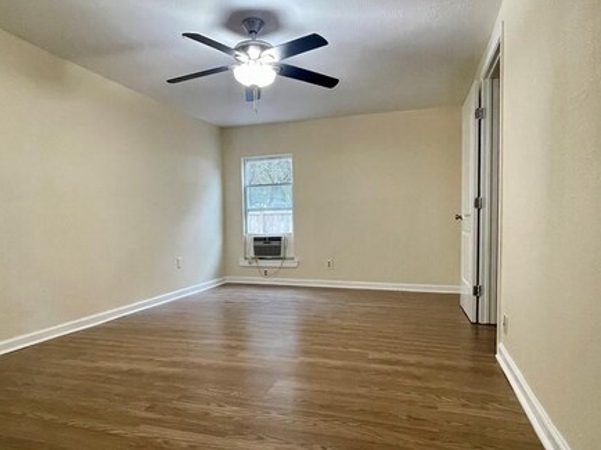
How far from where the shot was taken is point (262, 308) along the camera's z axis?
402 cm

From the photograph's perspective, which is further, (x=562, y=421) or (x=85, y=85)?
(x=85, y=85)

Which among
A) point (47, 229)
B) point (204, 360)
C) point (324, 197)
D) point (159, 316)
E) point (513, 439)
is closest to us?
point (513, 439)

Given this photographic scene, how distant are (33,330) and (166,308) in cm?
138

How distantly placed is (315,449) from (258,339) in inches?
59.0

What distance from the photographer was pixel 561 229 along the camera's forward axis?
1408mm

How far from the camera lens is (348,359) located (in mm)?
2447

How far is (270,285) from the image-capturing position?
541 centimetres

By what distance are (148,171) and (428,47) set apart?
3028 mm

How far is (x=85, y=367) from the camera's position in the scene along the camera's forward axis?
2.30 metres

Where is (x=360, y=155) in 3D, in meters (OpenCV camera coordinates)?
(0.79, -0.92, 5.17)

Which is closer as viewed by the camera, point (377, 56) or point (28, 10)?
point (28, 10)

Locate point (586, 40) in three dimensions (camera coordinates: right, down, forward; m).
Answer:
(0.88, -0.57, 1.24)

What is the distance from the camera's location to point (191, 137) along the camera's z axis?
500cm

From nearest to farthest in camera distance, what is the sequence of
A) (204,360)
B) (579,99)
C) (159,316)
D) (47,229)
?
1. (579,99)
2. (204,360)
3. (47,229)
4. (159,316)

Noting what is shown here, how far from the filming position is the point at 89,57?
314 centimetres

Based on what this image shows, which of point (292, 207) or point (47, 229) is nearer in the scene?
point (47, 229)

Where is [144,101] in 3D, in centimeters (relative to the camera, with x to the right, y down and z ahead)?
(-173, -135, 413)

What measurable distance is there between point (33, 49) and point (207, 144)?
8.42 ft

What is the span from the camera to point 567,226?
136 centimetres

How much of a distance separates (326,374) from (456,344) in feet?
3.72

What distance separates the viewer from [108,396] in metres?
1.90

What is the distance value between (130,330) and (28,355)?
77 cm
